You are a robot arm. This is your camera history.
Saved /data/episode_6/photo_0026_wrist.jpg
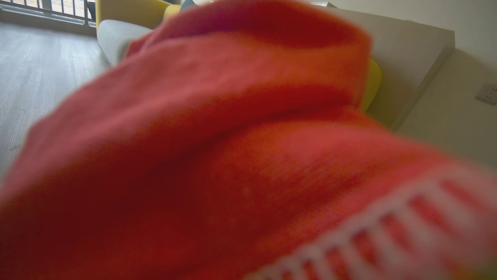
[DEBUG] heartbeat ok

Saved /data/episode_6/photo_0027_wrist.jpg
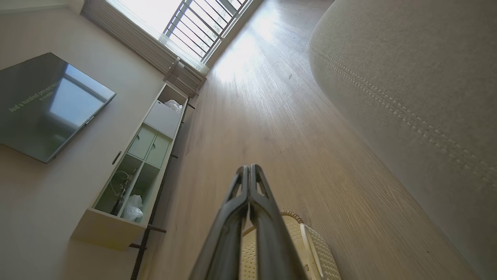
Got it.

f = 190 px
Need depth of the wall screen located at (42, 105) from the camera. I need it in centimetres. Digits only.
150.7
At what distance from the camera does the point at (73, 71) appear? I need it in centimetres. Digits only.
191.2
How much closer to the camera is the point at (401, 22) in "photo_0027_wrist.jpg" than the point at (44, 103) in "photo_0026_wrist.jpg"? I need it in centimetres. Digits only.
66.9
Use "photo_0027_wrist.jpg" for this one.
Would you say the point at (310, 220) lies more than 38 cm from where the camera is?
Yes.
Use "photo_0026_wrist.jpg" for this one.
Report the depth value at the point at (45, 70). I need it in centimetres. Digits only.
112.4
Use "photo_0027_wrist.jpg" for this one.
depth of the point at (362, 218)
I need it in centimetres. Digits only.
46.9
